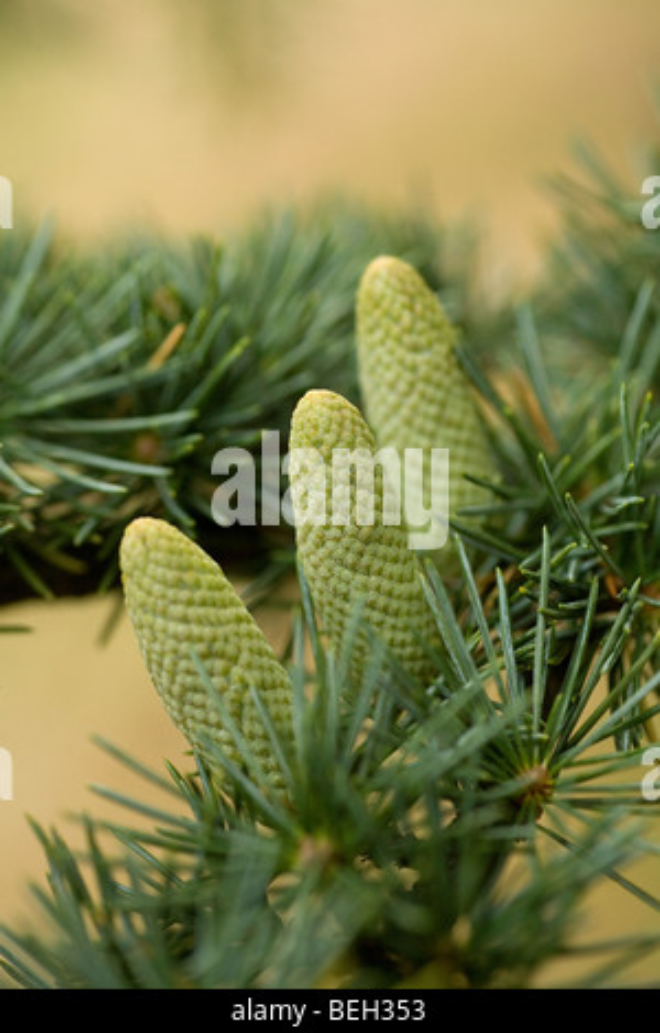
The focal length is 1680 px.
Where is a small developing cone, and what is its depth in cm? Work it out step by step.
Pixel: (419, 385)
Opposite edges: (377, 258), (454, 565)
Size in the image = √((454 - 377)² + (565 - 258)²) = 317 px
Physical size ≈ 4.3 cm
Distance = focal length × physical size / size in the image = 1680 × 4.3 / 317 = 22.8 cm
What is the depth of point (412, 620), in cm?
20.3
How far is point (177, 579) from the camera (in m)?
0.188
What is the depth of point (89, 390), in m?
0.252
